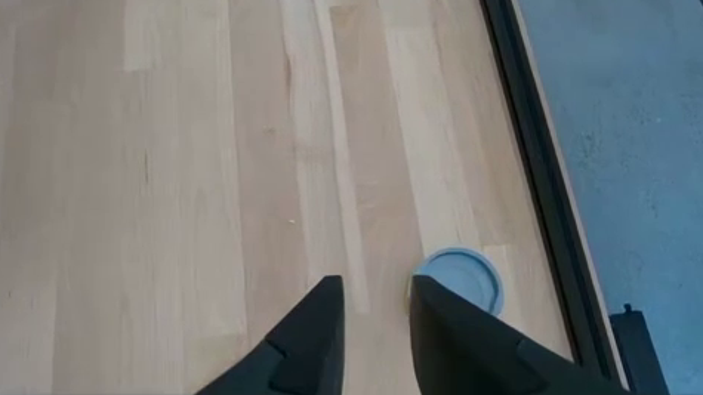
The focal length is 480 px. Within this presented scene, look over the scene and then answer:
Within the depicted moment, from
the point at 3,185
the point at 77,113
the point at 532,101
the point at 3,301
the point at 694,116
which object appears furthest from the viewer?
the point at 694,116

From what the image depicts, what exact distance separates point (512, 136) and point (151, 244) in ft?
1.043

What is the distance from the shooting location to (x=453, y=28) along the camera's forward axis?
18.40 inches

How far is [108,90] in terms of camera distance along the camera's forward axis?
0.408 metres

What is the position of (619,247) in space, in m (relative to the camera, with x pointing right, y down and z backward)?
(0.725, 0.138, -1.325)

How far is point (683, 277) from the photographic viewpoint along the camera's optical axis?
131.3 centimetres

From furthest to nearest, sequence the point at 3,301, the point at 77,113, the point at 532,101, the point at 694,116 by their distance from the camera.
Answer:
the point at 694,116 > the point at 532,101 > the point at 77,113 > the point at 3,301

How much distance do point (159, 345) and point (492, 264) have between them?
26.4 centimetres

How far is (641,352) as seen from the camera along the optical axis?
72.8cm

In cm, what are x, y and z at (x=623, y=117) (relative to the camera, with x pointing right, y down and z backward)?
(81.7, -23.9, -148.9)

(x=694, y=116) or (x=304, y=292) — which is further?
(x=694, y=116)

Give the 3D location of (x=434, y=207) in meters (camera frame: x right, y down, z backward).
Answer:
(0.068, 0.009, -0.400)

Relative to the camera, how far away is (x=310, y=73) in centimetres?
43.5

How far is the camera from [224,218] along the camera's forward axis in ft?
1.241

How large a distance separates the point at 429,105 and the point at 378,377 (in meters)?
0.237

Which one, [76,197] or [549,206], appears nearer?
[76,197]

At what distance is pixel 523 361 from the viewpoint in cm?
6.7

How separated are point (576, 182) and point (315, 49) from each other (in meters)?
1.158

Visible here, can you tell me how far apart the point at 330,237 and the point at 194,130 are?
0.148 meters

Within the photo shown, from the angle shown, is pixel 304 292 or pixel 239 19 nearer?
pixel 304 292

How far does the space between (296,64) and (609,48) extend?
4.875 ft

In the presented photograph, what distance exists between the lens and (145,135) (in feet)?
1.302

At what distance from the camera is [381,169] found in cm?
40.7
